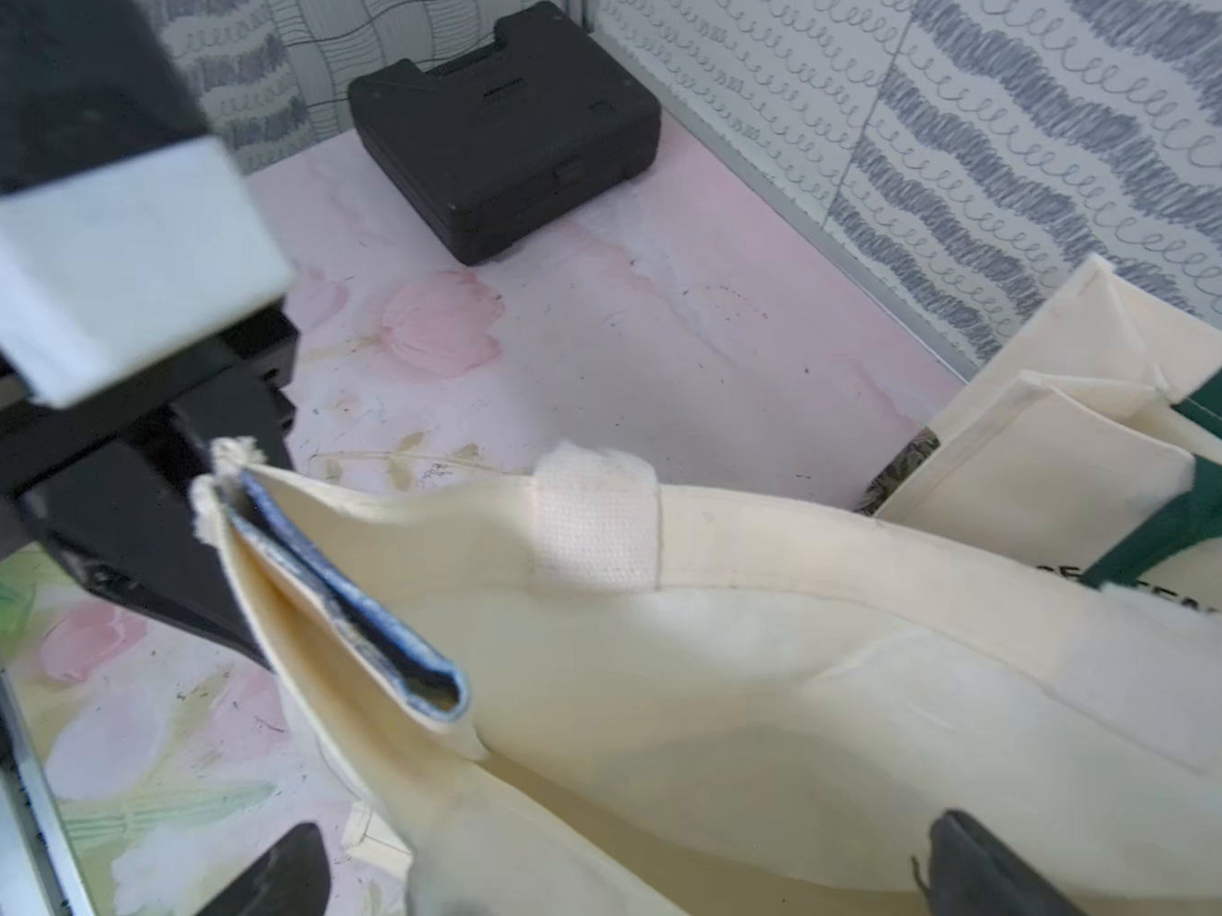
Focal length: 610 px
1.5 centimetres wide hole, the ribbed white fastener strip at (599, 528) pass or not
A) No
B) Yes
A
